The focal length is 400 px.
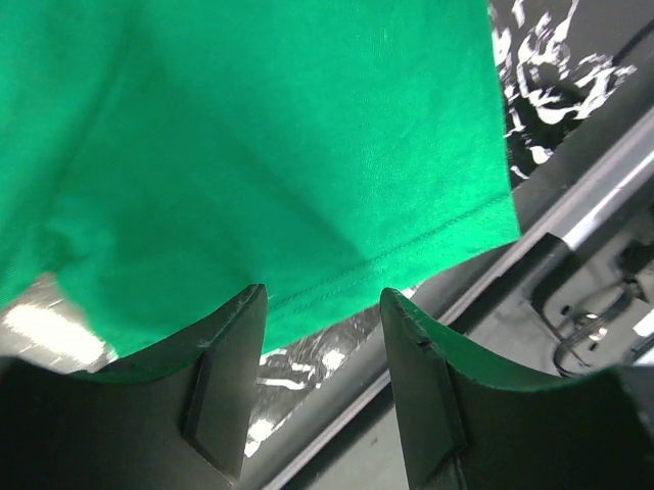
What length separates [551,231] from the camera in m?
0.201

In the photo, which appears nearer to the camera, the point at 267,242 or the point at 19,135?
the point at 19,135

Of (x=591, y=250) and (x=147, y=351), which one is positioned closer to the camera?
(x=147, y=351)

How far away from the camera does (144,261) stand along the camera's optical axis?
13.5cm

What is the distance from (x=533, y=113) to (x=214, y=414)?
161 mm

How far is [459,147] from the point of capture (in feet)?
0.515

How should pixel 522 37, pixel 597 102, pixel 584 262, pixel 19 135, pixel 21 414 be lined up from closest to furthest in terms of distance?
pixel 21 414, pixel 19 135, pixel 522 37, pixel 597 102, pixel 584 262

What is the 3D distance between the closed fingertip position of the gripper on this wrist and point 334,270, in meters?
0.017

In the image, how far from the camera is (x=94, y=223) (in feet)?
0.411

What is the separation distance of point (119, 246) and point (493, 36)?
15.1cm

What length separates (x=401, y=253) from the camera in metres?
0.167

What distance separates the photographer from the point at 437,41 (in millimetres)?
139

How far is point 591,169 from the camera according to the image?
0.673 ft

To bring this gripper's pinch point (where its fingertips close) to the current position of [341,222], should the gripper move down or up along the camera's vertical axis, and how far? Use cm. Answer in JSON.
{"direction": "up", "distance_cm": 3.0}

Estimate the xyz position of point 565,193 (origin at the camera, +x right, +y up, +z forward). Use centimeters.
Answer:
(12.4, 2.9, 20.7)

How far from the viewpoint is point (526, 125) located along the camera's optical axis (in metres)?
0.163

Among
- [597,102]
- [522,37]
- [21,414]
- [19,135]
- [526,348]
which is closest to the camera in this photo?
[21,414]

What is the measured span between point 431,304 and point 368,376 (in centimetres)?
5.1

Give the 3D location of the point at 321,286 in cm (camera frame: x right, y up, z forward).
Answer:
(-0.3, -1.5, 16.3)

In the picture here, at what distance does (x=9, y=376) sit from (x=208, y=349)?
5.3 centimetres

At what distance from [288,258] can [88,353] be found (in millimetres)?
83

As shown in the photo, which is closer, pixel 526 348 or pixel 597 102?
pixel 597 102

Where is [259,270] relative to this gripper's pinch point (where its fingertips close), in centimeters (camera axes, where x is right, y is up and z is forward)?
(-2.5, 1.1, 0.3)

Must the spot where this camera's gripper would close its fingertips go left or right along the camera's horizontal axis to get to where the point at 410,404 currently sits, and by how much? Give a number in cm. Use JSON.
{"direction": "right", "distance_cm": 2.3}

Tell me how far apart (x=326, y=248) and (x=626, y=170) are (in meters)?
0.156

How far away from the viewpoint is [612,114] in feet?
0.640

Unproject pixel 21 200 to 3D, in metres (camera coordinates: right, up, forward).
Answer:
(-0.089, 0.014, 0.114)
